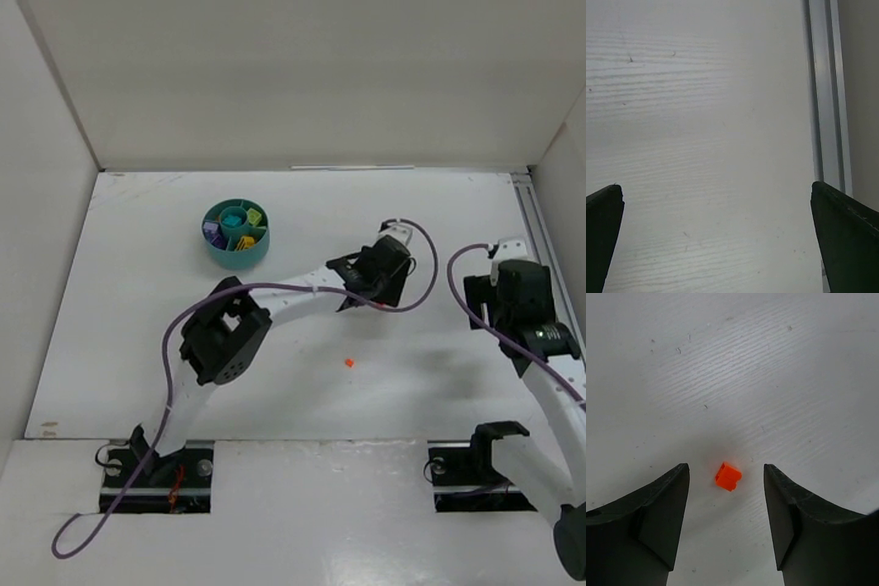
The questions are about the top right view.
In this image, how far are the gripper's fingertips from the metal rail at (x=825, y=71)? That's about 10 in.
